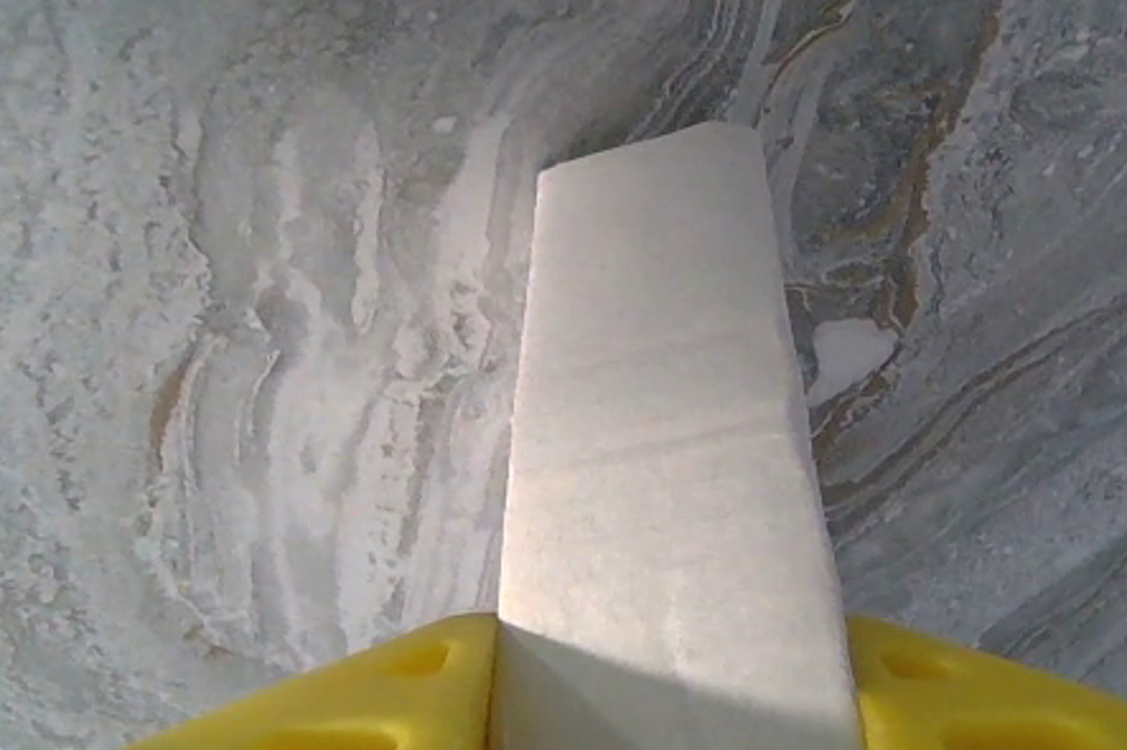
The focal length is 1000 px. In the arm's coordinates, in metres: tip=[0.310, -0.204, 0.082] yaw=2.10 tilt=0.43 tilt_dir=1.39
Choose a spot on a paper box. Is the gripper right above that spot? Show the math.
Paper box: pixel (662, 497)
Where the gripper would land: (499, 234)
Gap right in the image ~ 0.003 m
Gap up in the image ~ 0.015 m (measured parallel to the ground, though from here the point appears below the landing spot)
Image right, in the arm's axes = (cos(yaw), sin(yaw)) = (cos(2.10), sin(2.10)) = (-0.505, 0.863)
Image up, in the arm's axes = (-sin(yaw), cos(yaw)) = (-0.863, -0.505)
Move = gap right * image right + gap up * image up = 0.003 * (-0.505, 0.863) + 0.015 * (-0.863, -0.505) = (-0.014, -0.005) m
New position = tip + move = (0.310, -0.204) + (-0.014, -0.005) = (0.296, -0.209) m
Distance to move = sqrt((-0.014)**2 + (-0.005)**2) = 0.015 m
Lined up (within 0.02 m)? 0.015 < 0.02, so yes
